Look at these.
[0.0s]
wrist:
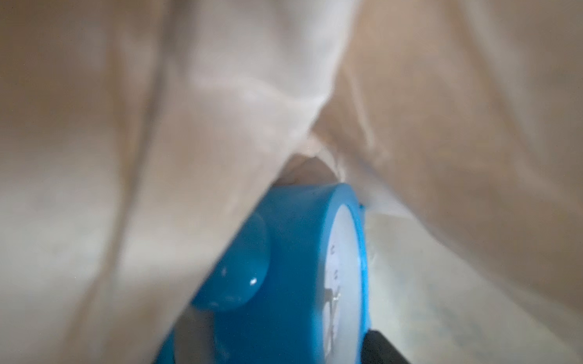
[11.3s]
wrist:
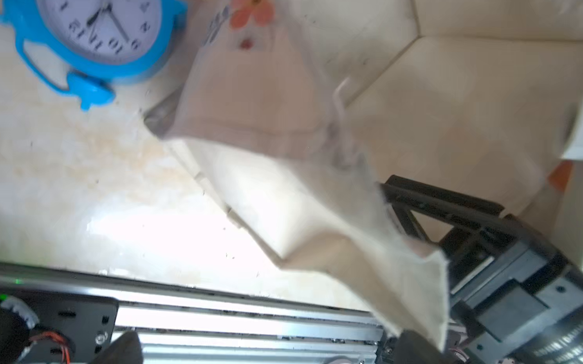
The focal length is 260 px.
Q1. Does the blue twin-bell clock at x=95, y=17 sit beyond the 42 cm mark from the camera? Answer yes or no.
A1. No

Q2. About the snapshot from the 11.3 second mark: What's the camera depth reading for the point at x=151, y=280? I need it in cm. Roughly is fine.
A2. 28

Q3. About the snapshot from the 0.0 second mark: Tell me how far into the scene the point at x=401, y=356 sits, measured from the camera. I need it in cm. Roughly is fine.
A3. 8

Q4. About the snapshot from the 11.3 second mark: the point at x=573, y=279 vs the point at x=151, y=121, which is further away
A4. point at x=151, y=121

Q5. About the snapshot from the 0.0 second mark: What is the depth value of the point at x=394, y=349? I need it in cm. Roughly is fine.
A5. 8

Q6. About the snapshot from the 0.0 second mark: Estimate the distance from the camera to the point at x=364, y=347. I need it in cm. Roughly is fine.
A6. 9

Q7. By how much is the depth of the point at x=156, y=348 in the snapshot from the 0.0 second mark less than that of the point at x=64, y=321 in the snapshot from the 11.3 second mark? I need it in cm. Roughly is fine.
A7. 17

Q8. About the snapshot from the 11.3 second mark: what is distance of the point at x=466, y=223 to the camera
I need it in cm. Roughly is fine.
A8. 16

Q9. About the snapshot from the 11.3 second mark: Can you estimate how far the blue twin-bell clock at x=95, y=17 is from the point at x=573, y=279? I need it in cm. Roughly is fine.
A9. 35

